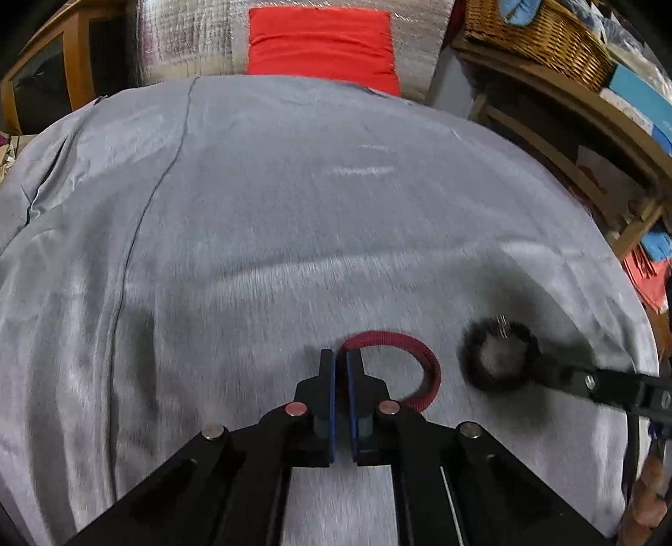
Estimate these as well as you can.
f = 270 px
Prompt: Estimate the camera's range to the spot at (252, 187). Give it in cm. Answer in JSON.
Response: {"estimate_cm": 22.4}

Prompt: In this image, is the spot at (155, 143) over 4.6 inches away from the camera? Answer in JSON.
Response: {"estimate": true}

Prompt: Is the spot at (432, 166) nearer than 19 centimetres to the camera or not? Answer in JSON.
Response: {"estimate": false}

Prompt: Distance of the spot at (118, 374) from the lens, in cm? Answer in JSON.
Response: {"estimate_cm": 11.0}

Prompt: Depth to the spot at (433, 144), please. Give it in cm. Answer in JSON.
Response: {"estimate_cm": 33.4}

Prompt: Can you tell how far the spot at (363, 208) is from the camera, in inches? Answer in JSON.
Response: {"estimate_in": 8.4}

